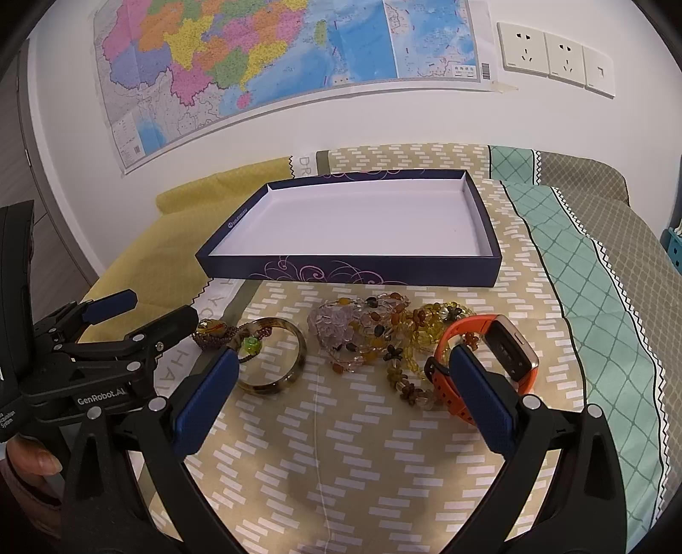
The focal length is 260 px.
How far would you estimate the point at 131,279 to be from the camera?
31.9 centimetres

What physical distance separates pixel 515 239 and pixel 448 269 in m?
0.107

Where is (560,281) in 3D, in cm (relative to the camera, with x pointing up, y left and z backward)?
(-0.6, -19.4, -17.5)

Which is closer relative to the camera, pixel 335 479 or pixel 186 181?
pixel 335 479

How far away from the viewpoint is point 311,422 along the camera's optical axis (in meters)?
0.140

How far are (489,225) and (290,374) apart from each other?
0.675 feet

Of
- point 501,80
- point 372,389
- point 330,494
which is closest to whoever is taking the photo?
point 330,494

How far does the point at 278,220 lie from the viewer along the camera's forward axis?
1.111 ft

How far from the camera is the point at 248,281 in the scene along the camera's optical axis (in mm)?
257

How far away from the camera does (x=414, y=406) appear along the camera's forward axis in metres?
0.137

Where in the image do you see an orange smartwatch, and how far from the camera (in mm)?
[490,358], 146 mm

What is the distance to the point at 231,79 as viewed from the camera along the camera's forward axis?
35.6 cm

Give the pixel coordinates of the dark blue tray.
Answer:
(350,273)

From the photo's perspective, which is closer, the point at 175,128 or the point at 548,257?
the point at 548,257

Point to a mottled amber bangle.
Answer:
[273,362]

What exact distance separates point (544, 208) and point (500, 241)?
115 millimetres

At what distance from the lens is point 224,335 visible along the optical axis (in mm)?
198

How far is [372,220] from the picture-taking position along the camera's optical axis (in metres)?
0.294

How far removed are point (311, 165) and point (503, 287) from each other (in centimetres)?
36.8

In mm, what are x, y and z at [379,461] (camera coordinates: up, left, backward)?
(-102, -19, -115)

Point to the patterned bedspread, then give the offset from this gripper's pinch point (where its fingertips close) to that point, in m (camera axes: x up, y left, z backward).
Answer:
(384,469), offset (-0.069, -0.021, 0.018)
